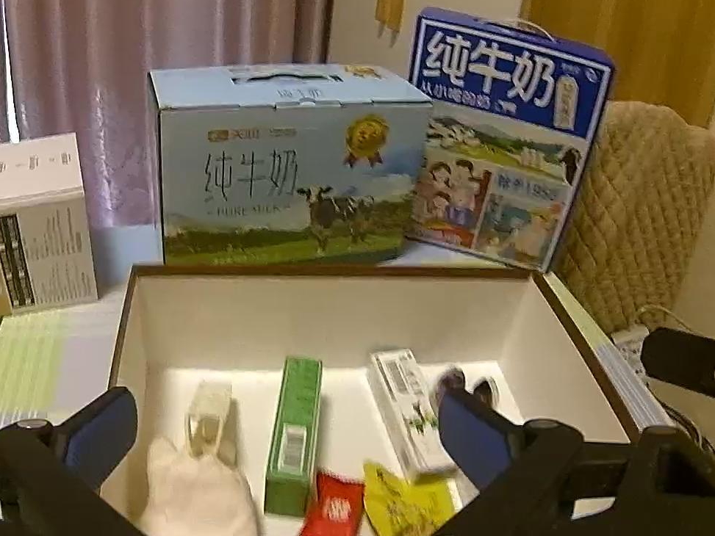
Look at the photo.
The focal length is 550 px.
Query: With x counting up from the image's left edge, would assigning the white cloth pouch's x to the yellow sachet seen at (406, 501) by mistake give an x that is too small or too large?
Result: too small
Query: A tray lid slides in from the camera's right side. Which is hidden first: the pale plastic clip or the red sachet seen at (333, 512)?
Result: the red sachet
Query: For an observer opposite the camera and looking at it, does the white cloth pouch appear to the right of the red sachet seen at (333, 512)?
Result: yes
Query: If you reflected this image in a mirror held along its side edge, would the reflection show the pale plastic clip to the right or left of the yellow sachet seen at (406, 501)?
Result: right
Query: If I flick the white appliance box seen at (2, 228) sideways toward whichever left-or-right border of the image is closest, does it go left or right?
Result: left
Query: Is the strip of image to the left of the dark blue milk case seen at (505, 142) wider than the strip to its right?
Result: yes
